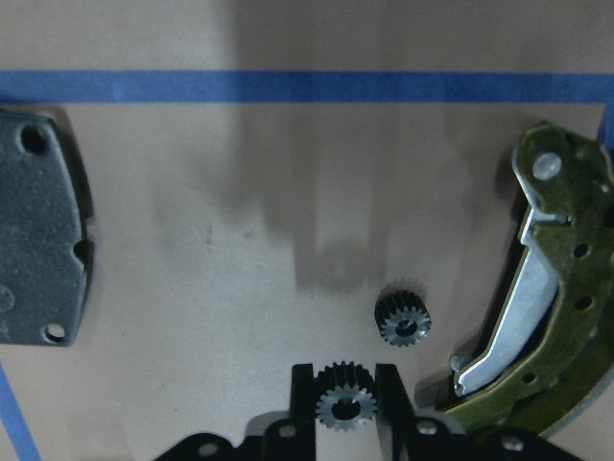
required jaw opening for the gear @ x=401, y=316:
2.1 cm
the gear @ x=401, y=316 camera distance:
17.8 cm
